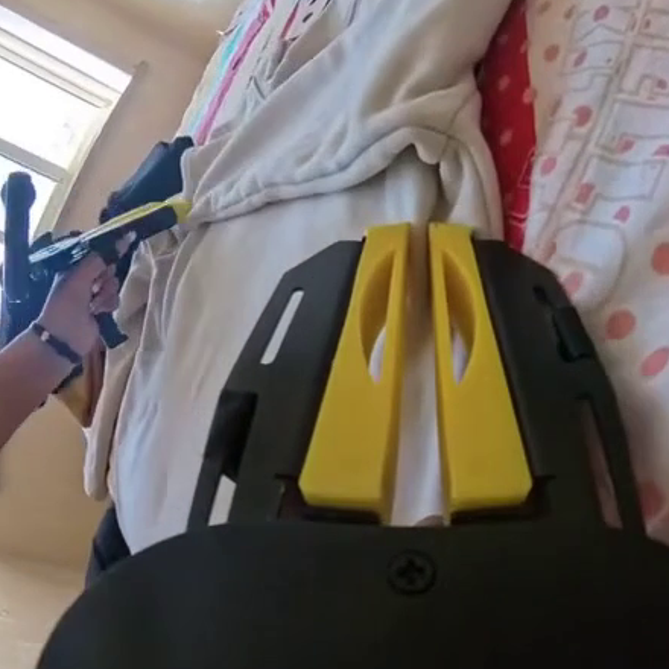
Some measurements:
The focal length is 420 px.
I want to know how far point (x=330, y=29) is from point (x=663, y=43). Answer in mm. Point (x=663, y=43) lies at a distance from point (x=330, y=29) of about 342 millimetres.
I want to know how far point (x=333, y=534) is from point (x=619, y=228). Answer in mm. Point (x=619, y=228) lies at a distance from point (x=333, y=534) of about 105 millimetres.
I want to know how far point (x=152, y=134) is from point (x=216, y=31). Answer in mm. Point (x=216, y=31) lies at a distance from point (x=152, y=134) of about 595 millimetres.
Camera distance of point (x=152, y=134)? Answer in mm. The estimated depth of point (x=152, y=134) from the camera is 1770 millimetres.
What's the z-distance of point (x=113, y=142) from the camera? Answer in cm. Along the camera's viewing axis, point (x=113, y=142) is 169.3 centimetres out.
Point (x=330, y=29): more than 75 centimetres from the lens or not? No.
